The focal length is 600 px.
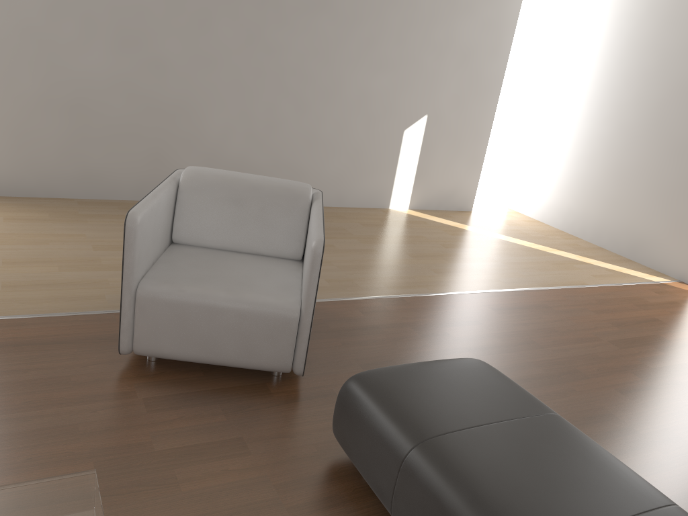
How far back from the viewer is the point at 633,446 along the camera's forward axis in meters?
2.50

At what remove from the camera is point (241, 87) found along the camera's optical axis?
15.6 ft

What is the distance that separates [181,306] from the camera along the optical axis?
2.33 m

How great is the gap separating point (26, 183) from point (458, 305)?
317cm

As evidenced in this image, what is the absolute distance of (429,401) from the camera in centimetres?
191

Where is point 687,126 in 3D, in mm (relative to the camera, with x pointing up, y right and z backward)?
(1108, 2898, -5025)

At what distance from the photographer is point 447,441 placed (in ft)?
5.66

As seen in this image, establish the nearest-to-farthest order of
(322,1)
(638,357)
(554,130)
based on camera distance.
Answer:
(638,357), (322,1), (554,130)

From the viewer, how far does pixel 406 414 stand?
1.84m

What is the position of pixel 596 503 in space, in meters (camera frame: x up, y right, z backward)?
(-0.64, 0.66, -1.56)

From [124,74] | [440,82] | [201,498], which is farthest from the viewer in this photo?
[440,82]

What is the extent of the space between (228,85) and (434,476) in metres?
3.83

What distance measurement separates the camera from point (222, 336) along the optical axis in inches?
93.8

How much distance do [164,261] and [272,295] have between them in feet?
1.79

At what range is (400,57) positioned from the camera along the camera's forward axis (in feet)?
17.4

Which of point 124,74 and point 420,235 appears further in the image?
point 420,235

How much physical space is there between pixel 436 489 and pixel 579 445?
0.52 meters

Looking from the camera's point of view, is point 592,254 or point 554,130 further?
point 554,130

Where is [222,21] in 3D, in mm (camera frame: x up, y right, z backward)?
(1792, -918, -4509)

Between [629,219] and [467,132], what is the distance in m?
1.73

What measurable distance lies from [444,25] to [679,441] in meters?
4.07

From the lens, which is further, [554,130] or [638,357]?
[554,130]

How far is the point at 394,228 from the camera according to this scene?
204 inches
